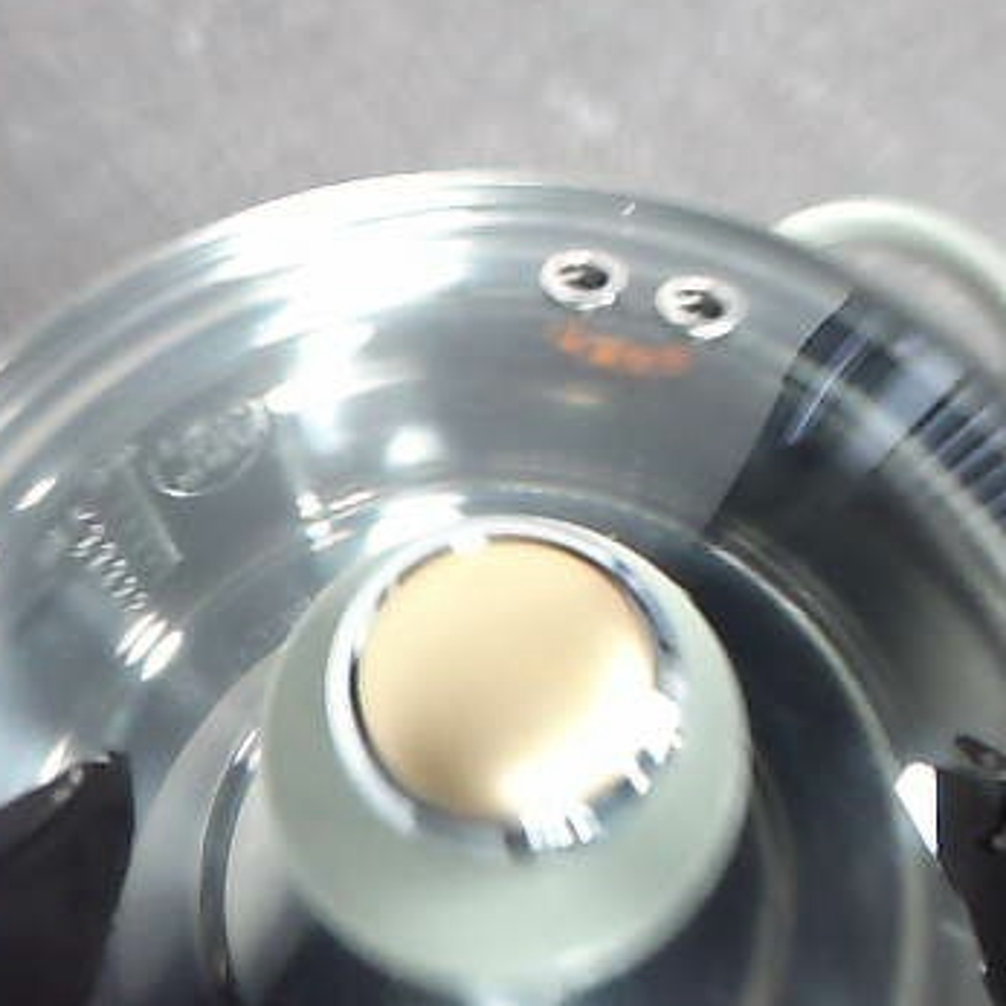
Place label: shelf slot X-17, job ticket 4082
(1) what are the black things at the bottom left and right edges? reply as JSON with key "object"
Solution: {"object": "gripper fingers"}
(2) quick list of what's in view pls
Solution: shiny lid, pale green knob, pale green loop, black gripper fingers, grey surface
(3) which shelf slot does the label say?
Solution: slot X-17
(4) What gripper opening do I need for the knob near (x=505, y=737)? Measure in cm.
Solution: It's about 3.8 centimetres across.
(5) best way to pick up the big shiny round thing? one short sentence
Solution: Close the gripper around the pale green knob in the middle and lift straight up.
